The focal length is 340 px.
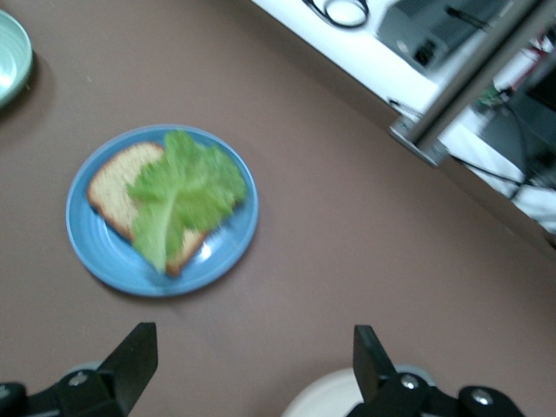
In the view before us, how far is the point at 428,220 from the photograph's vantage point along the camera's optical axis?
43.1cm

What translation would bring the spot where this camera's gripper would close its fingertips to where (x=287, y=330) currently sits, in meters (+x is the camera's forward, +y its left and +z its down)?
(0.184, -0.019, 0.065)

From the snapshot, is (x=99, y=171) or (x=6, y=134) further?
(x=6, y=134)

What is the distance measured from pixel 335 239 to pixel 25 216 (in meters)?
0.342

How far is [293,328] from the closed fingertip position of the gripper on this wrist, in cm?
19.8

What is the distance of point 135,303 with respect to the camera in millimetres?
338

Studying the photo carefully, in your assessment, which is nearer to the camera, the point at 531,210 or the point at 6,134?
the point at 6,134

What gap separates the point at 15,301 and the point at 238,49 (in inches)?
16.78

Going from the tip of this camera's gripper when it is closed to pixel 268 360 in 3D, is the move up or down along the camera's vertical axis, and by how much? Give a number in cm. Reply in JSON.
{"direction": "down", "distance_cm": 8.9}

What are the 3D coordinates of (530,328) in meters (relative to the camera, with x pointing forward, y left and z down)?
(0.390, -0.293, 0.139)

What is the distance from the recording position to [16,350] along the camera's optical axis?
30.6 cm

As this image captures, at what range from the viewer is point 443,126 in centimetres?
41.5

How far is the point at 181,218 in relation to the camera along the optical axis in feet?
1.118

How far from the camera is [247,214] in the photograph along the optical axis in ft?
1.230

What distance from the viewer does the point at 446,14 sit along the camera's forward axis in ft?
1.766

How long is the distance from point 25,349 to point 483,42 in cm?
52.3

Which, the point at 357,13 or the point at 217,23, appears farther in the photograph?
the point at 357,13

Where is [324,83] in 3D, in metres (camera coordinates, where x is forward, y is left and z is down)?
(0.502, -0.066, -0.189)

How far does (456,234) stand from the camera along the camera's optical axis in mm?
428

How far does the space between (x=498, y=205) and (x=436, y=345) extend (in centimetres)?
22.0

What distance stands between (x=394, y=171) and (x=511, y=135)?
18.6 centimetres

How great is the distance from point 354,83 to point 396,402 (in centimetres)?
49.1

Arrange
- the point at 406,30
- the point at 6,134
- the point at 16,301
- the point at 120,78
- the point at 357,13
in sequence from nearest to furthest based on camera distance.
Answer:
the point at 16,301 → the point at 6,134 → the point at 120,78 → the point at 406,30 → the point at 357,13

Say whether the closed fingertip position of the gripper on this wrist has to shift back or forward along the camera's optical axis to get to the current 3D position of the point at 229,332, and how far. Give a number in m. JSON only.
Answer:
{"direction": "forward", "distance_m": 0.175}

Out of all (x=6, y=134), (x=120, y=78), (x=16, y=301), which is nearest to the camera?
(x=16, y=301)

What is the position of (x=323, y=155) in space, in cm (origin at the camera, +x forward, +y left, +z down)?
(44.8, -5.7, -7.2)

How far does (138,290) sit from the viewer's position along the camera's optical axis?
0.321 m
